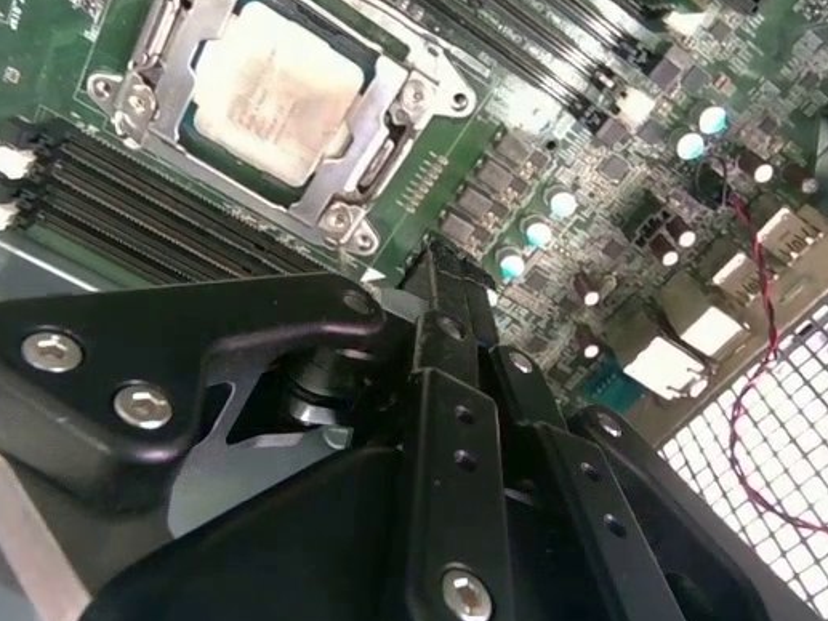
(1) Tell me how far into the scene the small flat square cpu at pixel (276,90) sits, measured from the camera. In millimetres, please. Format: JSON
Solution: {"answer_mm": 185}
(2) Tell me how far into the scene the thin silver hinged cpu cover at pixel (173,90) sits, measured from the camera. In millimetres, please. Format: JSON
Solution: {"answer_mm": 186}
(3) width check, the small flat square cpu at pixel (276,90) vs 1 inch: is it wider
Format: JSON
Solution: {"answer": true}
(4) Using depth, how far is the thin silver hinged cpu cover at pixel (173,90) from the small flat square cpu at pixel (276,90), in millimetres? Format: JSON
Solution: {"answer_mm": 31}
